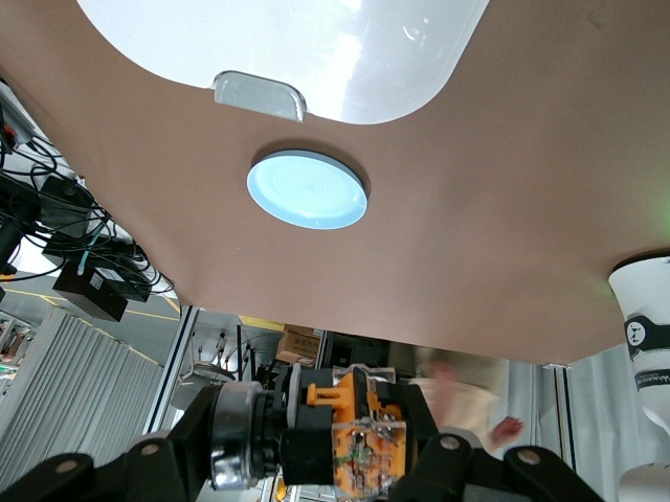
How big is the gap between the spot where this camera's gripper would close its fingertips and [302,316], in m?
1.055

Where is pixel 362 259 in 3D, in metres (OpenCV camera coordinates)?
(0.051, 0.015, 0.817)

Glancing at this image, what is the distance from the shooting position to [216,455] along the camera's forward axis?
0.416 ft

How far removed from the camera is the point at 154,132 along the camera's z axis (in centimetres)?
57.8

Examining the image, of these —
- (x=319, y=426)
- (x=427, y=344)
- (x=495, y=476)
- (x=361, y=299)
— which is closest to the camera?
(x=495, y=476)

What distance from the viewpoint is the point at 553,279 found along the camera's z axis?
29.88 inches

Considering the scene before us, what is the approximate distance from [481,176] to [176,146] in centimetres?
43.9

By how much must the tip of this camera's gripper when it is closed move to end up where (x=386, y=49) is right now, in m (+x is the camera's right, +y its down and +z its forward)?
(0.040, -0.181, 0.077)

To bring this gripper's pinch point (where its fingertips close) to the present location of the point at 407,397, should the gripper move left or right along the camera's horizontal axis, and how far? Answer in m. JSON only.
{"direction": "right", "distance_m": 0.035}

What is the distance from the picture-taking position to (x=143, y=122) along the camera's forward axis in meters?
0.564

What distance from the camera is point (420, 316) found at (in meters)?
1.043

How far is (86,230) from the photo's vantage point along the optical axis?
3.053 feet

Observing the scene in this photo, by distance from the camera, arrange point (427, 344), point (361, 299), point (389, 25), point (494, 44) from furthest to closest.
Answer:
point (427, 344)
point (361, 299)
point (494, 44)
point (389, 25)

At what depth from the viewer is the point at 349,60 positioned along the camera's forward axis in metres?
0.251

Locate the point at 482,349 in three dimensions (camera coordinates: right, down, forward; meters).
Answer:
(0.431, 0.290, 1.201)

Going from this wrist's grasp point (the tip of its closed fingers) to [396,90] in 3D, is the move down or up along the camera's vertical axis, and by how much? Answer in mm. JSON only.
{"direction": "up", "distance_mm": 167}

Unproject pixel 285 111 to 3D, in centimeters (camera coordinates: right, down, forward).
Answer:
(-3.8, -10.3, 29.4)

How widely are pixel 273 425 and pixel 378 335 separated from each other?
3.726 feet

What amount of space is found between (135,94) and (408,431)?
548 mm

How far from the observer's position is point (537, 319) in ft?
3.069

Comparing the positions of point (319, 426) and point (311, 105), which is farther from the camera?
point (311, 105)

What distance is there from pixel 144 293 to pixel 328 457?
1.245 m

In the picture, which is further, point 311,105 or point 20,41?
point 20,41

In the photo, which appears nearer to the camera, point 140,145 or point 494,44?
point 494,44

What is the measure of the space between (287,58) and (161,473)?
239 mm

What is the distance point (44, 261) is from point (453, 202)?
1121 mm

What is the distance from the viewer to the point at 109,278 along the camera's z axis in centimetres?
114.5
